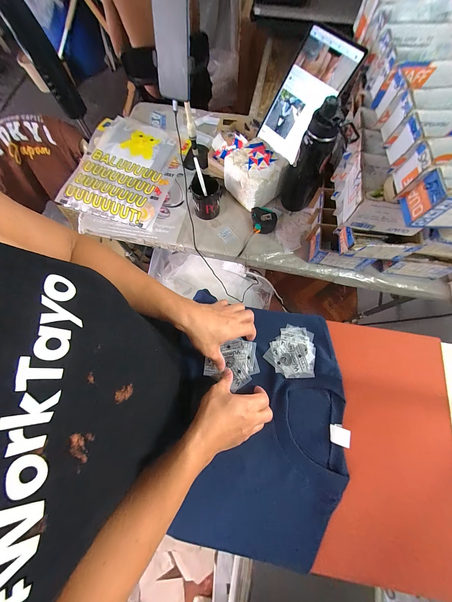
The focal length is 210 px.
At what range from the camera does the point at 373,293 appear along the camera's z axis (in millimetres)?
1234

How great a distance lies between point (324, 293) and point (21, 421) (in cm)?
144.8

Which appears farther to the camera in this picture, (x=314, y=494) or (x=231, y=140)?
(x=231, y=140)

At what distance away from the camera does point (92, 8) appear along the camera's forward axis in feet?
4.75

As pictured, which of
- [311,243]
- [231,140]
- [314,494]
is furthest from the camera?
[231,140]

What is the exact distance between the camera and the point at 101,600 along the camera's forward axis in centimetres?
19.8

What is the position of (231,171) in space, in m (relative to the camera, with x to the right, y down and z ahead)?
(0.017, -0.380, 0.619)

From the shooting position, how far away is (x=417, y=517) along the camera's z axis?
12.28 inches

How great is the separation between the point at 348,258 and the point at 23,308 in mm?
627

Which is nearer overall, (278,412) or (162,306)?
(162,306)

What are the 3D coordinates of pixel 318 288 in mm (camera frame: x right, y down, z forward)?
(590, -78, 1348)

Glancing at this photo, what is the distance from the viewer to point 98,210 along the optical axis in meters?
0.67

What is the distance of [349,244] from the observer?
1.620ft

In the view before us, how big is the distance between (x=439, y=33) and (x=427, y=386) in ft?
2.37

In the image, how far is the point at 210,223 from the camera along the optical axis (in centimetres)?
68.8

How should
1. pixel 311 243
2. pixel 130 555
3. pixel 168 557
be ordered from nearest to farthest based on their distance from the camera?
1. pixel 130 555
2. pixel 311 243
3. pixel 168 557

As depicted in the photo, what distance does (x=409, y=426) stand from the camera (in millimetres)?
374

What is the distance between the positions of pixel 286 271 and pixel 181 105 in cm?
80.3

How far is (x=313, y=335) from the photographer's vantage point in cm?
42.7

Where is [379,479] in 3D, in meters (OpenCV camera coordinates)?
(0.246, 0.288, 0.339)

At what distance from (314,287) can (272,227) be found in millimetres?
842

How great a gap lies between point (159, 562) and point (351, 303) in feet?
5.60
